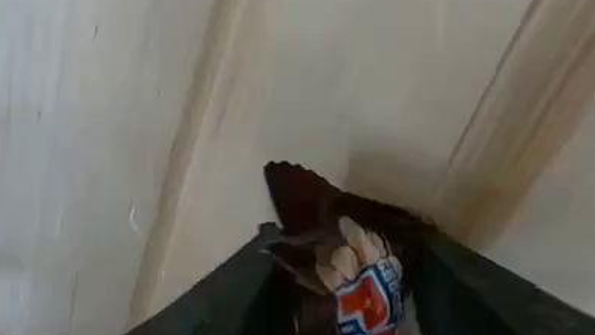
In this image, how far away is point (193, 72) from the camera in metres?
0.11

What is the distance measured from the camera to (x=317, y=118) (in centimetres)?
10.7

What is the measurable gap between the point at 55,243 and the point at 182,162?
48mm

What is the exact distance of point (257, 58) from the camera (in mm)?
104

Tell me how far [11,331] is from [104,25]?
10.4 cm

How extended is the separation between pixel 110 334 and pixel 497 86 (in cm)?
12.4

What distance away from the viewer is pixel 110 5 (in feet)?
0.35

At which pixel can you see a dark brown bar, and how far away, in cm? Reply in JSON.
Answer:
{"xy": [337, 315], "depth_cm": 8.8}

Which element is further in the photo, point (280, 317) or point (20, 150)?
point (20, 150)

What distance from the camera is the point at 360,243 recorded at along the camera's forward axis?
0.293 ft

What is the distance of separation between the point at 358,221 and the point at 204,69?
0.05 m

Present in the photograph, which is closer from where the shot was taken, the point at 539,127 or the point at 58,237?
the point at 539,127

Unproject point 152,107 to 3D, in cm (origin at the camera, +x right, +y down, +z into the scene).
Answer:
(-3.3, -1.4, 11.4)

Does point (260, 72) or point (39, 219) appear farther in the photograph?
point (39, 219)

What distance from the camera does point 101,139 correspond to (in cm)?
12.0

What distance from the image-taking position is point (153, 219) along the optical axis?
0.13 metres

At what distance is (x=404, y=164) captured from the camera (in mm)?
107

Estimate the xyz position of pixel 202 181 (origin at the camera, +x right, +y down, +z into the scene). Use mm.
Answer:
(-23, 3, 119)
